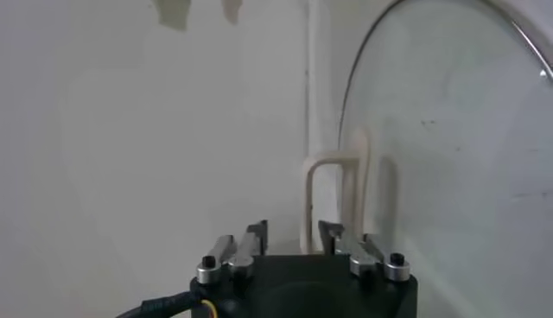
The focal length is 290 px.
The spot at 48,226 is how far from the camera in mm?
691 mm
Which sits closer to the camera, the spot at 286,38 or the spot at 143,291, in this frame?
the spot at 286,38
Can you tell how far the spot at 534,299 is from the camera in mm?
113 mm
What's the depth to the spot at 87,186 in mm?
667 mm
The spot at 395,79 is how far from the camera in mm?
216 mm
